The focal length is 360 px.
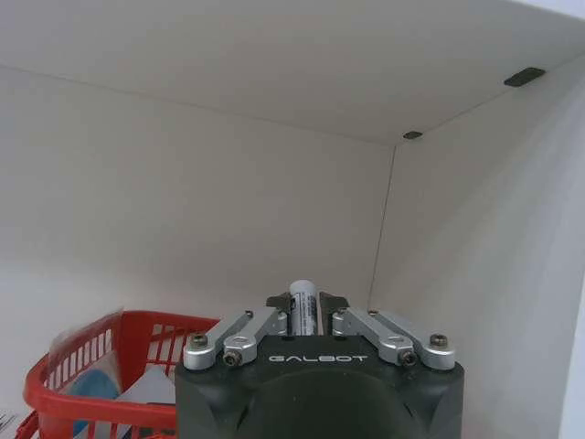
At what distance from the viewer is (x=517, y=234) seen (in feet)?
0.632

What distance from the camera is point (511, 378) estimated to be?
179mm

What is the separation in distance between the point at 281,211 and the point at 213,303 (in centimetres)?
11.7

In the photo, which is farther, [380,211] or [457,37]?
[380,211]

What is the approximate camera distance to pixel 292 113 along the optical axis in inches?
13.17

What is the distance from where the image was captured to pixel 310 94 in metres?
0.282

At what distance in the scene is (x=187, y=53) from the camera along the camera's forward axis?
0.798 ft

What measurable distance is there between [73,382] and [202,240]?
161 millimetres

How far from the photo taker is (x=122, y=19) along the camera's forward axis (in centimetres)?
21.3

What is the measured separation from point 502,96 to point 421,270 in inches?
5.38

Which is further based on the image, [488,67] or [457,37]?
[488,67]

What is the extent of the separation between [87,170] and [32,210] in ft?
0.213

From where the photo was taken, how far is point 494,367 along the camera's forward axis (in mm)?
192

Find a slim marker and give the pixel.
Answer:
[303,299]

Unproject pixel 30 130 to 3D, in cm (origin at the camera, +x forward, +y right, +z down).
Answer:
(34.4, -25.1, -9.0)

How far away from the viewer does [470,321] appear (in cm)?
21.8

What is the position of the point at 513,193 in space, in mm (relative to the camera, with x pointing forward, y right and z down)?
(201, 126, -17)
